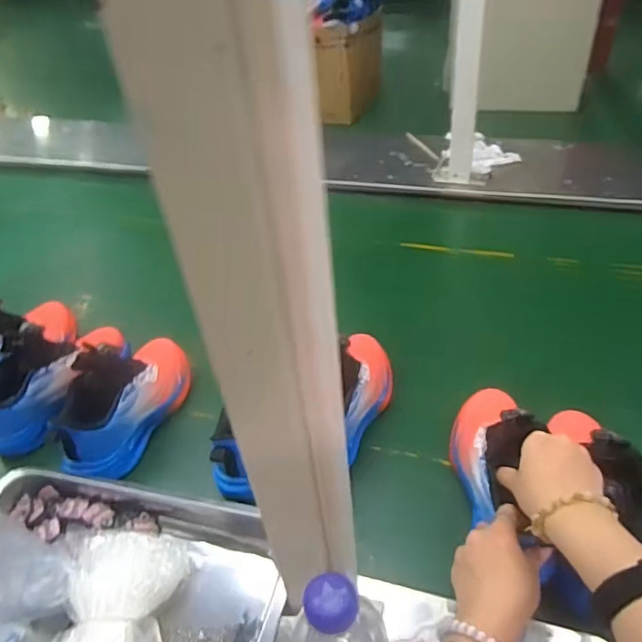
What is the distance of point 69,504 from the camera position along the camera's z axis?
59.7 centimetres

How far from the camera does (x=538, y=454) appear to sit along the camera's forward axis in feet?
1.549

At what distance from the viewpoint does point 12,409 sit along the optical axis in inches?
28.00

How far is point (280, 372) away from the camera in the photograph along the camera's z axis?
0.274m

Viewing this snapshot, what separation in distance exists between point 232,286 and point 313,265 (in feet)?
0.121

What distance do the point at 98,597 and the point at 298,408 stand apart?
1.106ft

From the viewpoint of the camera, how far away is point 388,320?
1.181m

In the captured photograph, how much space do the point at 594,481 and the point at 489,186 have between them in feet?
2.615

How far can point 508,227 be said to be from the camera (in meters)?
1.098

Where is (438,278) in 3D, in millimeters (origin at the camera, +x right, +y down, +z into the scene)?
(244, -82, 1159)

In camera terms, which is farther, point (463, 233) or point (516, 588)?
point (463, 233)

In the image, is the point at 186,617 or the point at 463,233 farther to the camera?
the point at 463,233

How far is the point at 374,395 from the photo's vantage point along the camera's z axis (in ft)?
2.249

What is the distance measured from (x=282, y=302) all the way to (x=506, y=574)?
0.324 m

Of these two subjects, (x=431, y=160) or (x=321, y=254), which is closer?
(x=321, y=254)

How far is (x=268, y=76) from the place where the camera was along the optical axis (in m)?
0.194

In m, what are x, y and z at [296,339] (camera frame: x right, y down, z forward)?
(-0.011, 0.010, 0.264)

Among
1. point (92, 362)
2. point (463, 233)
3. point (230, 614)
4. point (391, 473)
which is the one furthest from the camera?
point (463, 233)

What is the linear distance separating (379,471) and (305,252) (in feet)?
2.342

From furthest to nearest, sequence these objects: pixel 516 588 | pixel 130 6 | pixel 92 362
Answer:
1. pixel 92 362
2. pixel 516 588
3. pixel 130 6

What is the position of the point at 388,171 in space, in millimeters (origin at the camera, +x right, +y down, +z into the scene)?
(143, -305, 1200)

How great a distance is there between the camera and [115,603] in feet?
1.559

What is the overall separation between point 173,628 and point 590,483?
0.404m
